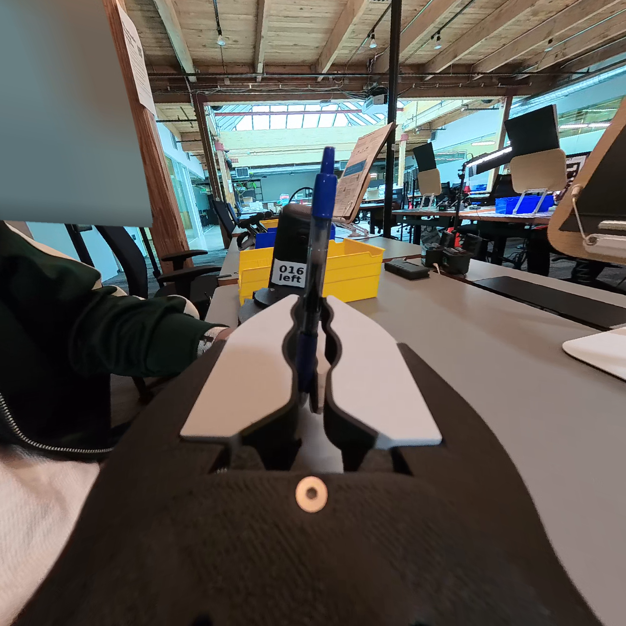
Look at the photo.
At what distance from the camera does point (290, 267) appear?
10.1 in.

how far away is point (21, 470) from the camera in this shot
8.3 in.

Point (430, 430) is how far from point (146, 301)?
14.4 in.

delta depth point (606, 511) vs point (430, 430)?
4.2 in.

What's the camera's distance to point (109, 385)?
15.9 in.

Estimate the distance from the camera to point (154, 24).
145.8 in.

